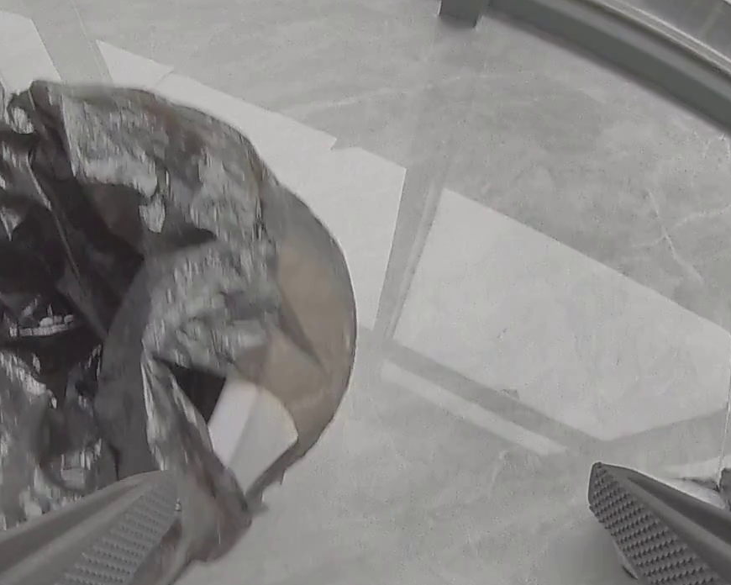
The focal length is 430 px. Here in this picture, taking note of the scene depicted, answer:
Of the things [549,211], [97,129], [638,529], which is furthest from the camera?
[549,211]

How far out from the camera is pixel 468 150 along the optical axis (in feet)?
1.586

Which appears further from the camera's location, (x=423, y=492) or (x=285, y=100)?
(x=285, y=100)

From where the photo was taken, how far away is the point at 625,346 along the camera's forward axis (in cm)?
40.3

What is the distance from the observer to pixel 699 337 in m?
0.408

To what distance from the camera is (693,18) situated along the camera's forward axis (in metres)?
0.502

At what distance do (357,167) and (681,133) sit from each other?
49.9 centimetres

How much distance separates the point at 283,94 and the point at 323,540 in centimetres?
48.4

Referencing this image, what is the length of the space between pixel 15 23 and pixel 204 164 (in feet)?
2.787

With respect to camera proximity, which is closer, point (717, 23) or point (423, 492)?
point (423, 492)

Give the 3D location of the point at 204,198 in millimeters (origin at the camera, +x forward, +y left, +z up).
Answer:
(127, 49, 28)

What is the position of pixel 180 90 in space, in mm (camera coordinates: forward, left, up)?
(506, 244, 259)

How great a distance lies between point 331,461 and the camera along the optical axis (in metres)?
0.351

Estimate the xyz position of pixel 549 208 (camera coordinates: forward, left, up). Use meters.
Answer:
(0.457, -0.207, 0.091)

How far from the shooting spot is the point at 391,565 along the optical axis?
1.050 ft

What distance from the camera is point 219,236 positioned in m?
0.119

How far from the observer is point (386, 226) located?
434 millimetres

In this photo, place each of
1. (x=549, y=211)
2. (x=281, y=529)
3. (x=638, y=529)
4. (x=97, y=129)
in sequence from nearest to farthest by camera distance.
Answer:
1. (x=638, y=529)
2. (x=97, y=129)
3. (x=281, y=529)
4. (x=549, y=211)

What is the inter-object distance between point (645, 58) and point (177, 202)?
740 mm

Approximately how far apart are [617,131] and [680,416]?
1.238 feet

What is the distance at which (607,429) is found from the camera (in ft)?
1.221

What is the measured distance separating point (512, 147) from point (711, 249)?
0.941 feet

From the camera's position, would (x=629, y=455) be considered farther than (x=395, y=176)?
No
